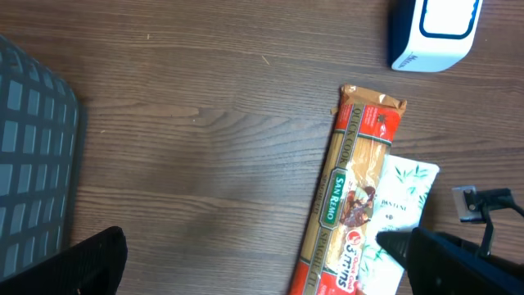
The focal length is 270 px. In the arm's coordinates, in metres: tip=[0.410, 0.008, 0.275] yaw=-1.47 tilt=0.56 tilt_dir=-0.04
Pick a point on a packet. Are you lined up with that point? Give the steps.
Packet: at (372, 111)
Where the gripper would land: (244, 192)
Error right in the picture ≈ 0.169 m
Error up in the picture ≈ 0.113 m
Picture right, in the arm's axes = (cos(yaw), sin(yaw)) = (cos(-1.47), sin(-1.47)) = (0.101, -0.995)
Picture up, in the arm's axes = (-sin(yaw), cos(yaw)) = (0.995, 0.101)
Move = error right × picture right + error up × picture up = 0.169 × (0.101, -0.995) + 0.113 × (0.995, 0.101) = (0.130, -0.157) m
New position = tip + move = (0.410, 0.008) + (0.130, -0.157) = (0.540, -0.149) m
Length of the move = √(0.130² + (-0.157)²) = 0.204 m
Lined up (within 0.02 m)? 0.204 ≥ 0.02, so no
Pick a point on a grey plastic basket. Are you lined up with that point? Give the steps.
Grey plastic basket: at (41, 107)
Where the gripper would land: (244, 192)
Error right in the picture ≈ -0.212 m
Error up in the picture ≈ 0.090 m
Picture right, in the arm's axes = (cos(yaw), sin(yaw)) = (cos(-1.47), sin(-1.47)) = (0.101, -0.995)
Picture up, in the arm's axes = (-sin(yaw), cos(yaw)) = (0.995, 0.101)
Move = error right × picture right + error up × picture up = -0.212 × (0.101, -0.995) + 0.090 × (0.995, 0.101) = (0.068, 0.220) m
New position = tip + move = (0.410, 0.008) + (0.068, 0.220) = (0.478, 0.228) m
Length of the move = √(0.068² + 0.220²) = 0.230 m
Lined up (within 0.02 m)? 0.230 ≥ 0.02, so no
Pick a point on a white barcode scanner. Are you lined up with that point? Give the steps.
White barcode scanner: at (431, 24)
Where the gripper would land: (244, 192)
Error right in the picture ≈ 0.239 m
Error up in the picture ≈ 0.224 m
Picture right, in the arm's axes = (cos(yaw), sin(yaw)) = (cos(-1.47), sin(-1.47)) = (0.101, -0.995)
Picture up, in the arm's axes = (-sin(yaw), cos(yaw)) = (0.995, 0.101)
Move = error right × picture right + error up × picture up = 0.239 × (0.101, -0.995) + 0.224 × (0.995, 0.101) = (0.247, -0.215) m
New position = tip + move = (0.410, 0.008) + (0.247, -0.215) = (0.657, -0.207) m
Length of the move = √(0.247² + (-0.215)²) = 0.327 m
Lined up (within 0.02 m)? 0.327 ≥ 0.02, so no
